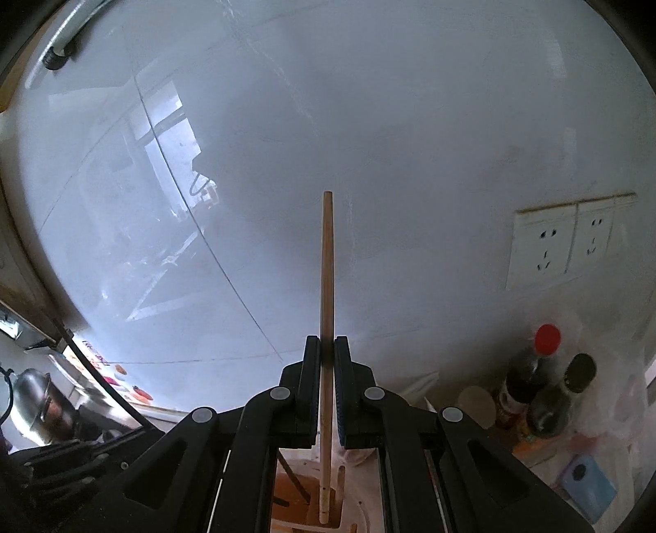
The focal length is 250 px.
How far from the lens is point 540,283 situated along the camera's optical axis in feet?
0.712

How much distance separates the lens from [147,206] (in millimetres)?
194

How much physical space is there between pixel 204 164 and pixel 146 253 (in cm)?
12.9

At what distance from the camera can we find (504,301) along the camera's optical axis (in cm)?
23.4

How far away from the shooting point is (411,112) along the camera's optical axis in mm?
146

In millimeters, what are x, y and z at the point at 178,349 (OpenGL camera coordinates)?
(-222, -102, -312)

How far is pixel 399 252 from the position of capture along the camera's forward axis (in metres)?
0.212

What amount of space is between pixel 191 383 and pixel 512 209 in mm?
506

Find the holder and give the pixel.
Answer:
[304,509]

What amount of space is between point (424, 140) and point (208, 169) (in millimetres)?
173

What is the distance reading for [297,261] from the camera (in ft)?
0.729

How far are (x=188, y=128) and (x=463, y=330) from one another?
13.56 inches

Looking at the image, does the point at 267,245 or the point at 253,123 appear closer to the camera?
the point at 253,123

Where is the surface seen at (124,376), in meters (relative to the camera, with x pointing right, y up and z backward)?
(-0.476, -0.225, -0.407)

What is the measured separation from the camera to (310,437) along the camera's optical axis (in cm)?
6.4

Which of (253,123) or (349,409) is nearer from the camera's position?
(349,409)

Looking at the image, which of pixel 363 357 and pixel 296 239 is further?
pixel 363 357

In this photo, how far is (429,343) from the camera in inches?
10.77
